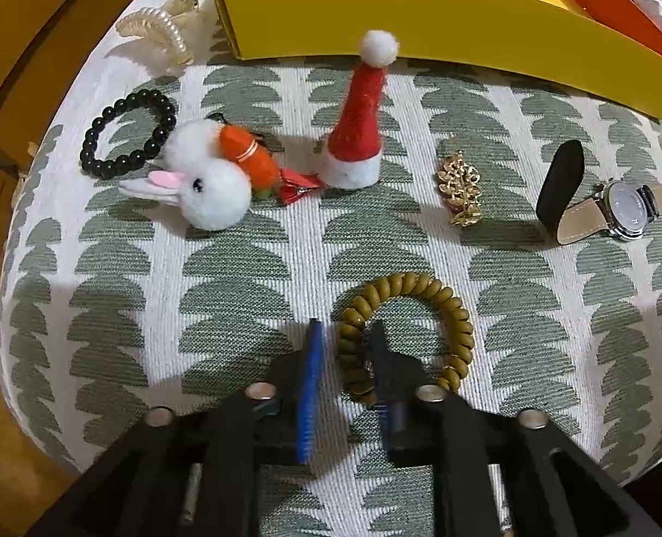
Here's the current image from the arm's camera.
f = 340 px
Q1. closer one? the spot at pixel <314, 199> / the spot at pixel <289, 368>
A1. spot at pixel <289, 368>

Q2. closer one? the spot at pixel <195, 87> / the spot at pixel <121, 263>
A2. spot at pixel <121, 263>

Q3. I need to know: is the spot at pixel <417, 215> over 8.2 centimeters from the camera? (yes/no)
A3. yes

